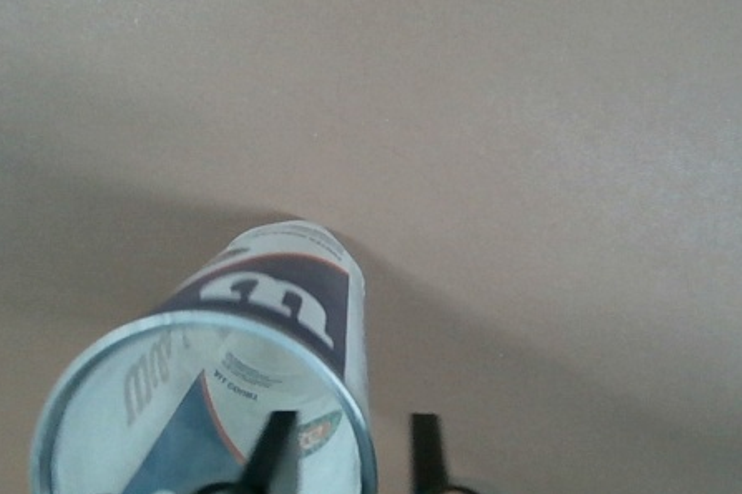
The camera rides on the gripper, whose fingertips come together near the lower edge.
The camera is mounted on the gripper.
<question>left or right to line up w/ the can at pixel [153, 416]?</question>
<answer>left</answer>
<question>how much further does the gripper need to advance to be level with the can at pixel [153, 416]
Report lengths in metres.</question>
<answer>0.025 m</answer>
